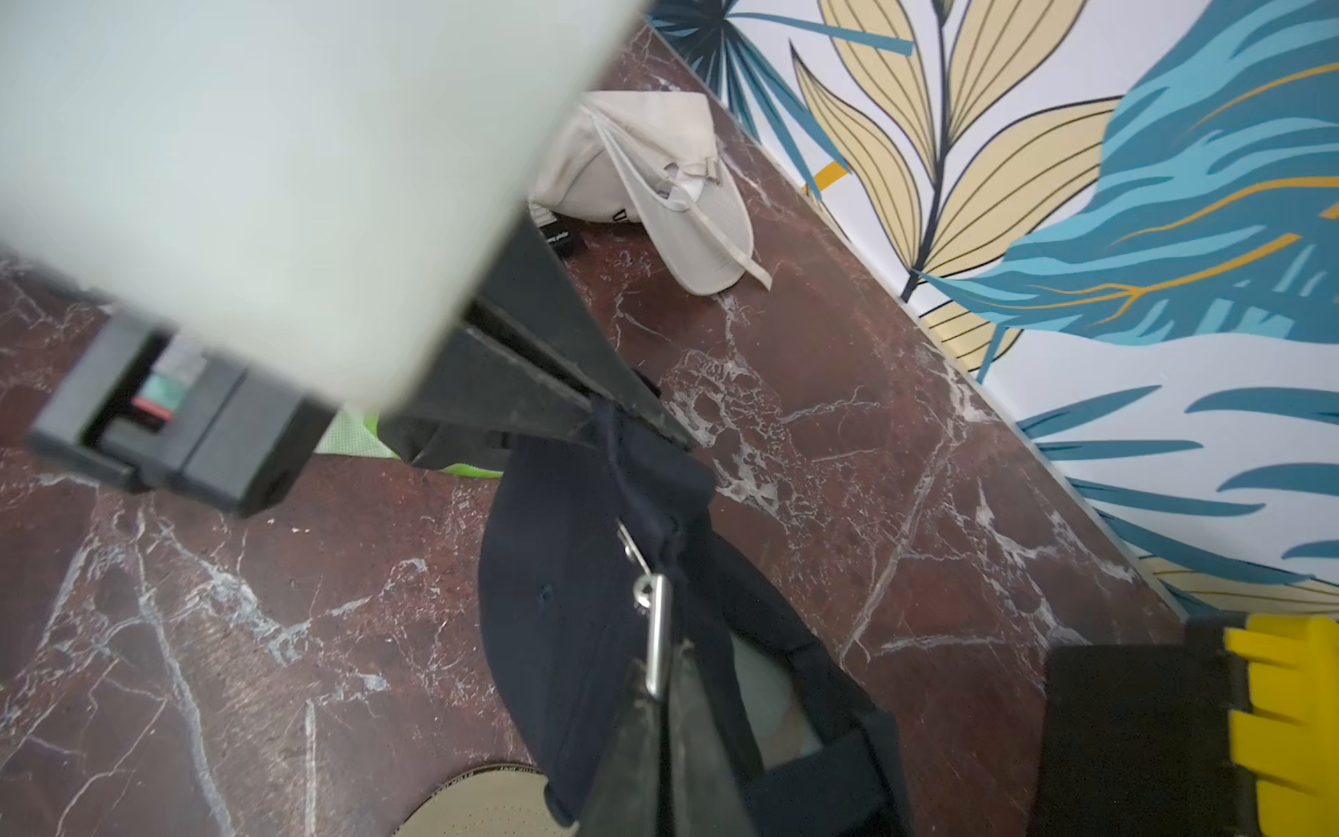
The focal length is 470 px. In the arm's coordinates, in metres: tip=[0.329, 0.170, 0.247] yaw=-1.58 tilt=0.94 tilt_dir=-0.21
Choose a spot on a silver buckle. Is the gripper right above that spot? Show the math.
Silver buckle: at (656, 623)
Where the gripper would land: (561, 661)
Error right in the image ~ -0.004 m
Error up in the image ~ 0.009 m
Image right, in the arm's axes = (cos(yaw), sin(yaw)) = (cos(-1.58), sin(-1.58)) = (-0.009, -1.000)
Image up, in the arm's axes = (-sin(yaw), cos(yaw)) = (1.000, -0.009)
Move = error right * image right + error up * image up = -0.004 * (-0.009, -1.000) + 0.009 * (1.000, -0.009) = (0.009, 0.004) m
Goal = tip + move = (0.329, 0.170) + (0.009, 0.004) = (0.338, 0.174) m
Length of the move = sqrt(0.009**2 + 0.004**2) = 0.010 m
Lined up (within 0.02 m)? 0.010 < 0.02, so yes
